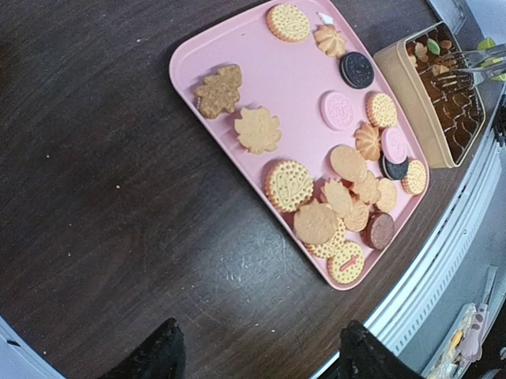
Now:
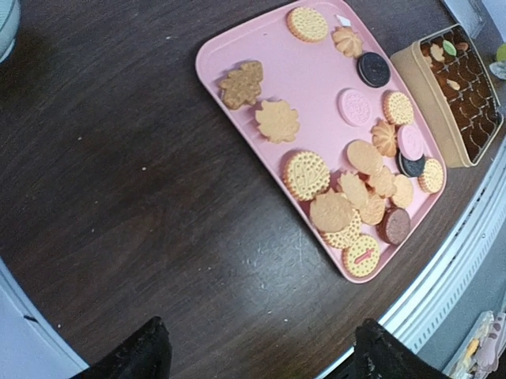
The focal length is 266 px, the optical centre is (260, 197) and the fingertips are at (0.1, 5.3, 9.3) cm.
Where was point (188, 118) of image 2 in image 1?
[162, 130]
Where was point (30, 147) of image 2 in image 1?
out of view
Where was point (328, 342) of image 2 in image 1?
[316, 347]
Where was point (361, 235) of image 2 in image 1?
[346, 242]
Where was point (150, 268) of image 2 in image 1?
[132, 290]
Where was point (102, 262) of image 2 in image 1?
[81, 287]
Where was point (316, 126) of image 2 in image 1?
[298, 133]
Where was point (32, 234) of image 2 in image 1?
[5, 261]
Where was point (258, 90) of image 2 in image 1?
[236, 96]
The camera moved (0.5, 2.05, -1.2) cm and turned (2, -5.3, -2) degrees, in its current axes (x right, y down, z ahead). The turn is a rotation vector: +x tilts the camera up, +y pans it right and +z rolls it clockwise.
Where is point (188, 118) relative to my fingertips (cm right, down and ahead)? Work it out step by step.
Match in image 1: (162, 130)
Lens distortion: small
Without the rotation = (162, 130) rotated by (-2, 5.3, 2) degrees = (192, 139)
Shift in y = 139 - 118 = 21 px
Pixels from centre = 139 - 197 = -58 px
Depth = (focal length · move down - pixels from centre · move ahead) / shift = (266 · 2.05 - (-58) · (-1.2)) / 21 = (545.3 - 69.6) / 21 = 475.7 / 21 = 22.7 cm
Right of the camera ≈ -6.4 cm
Down from the camera ≈ -7.1 cm
From the fingertips = (right, down, depth) - fingertips = (-6.4, -7.1, 22.7) - (0.1, 5.3, 9.3) = (-6.5, -12.4, 13.4) cm
If I closed now, would that point be between the fingertips? no
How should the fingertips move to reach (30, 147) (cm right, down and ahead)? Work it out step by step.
Match in image 1: out of view, so can't triangulate
Estimated depth ≈ 18.9 cm
Right of the camera ≈ -22.3 cm
Down from the camera ≈ -4.9 cm
From the fingertips = (right, down, depth) - fingertips = (-22.3, -4.9, 18.9) - (0.1, 5.3, 9.3) = (-22.4, -10.2, 9.6) cm
If I closed now, would that point be between the fingertips? no
